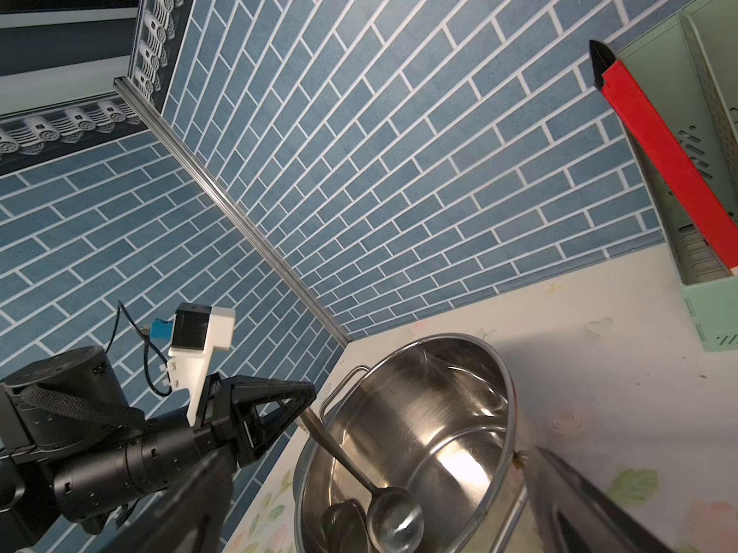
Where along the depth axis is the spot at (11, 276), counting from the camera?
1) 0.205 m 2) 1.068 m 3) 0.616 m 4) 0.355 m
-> 3
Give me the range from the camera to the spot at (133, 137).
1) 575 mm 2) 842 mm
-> 2
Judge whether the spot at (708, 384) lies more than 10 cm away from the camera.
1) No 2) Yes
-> 2
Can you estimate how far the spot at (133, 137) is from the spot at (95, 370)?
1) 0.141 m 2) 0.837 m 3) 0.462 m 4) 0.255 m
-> 2
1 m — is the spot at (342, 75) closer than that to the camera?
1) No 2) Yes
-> 2
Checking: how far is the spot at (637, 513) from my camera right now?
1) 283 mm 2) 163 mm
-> 1
